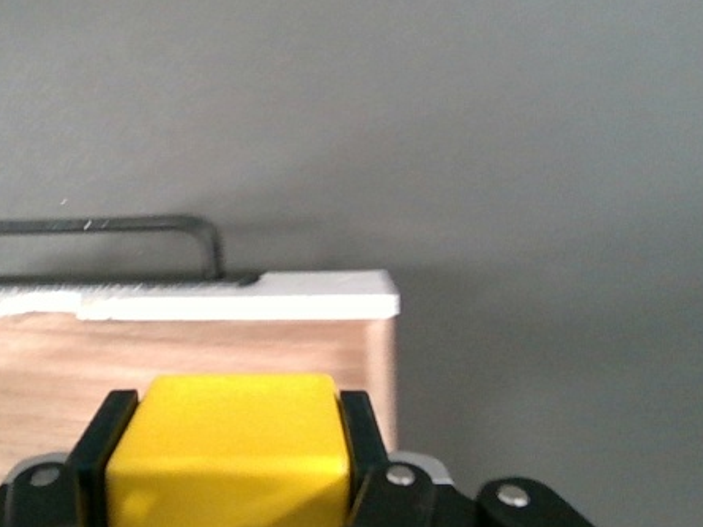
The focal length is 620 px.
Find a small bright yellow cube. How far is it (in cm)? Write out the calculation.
Pixel: (227, 472)
Endpoints: (106, 482), (347, 482)
Size in the image = 347 − 106 = 241 px
Actual size ≈ 4.9 cm
Distance = focal length × actual size ÷ size in the image = 620 × 4.9 ÷ 241 = 12.6 cm
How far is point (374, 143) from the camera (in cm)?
42.9
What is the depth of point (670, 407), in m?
0.424
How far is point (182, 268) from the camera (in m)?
0.447
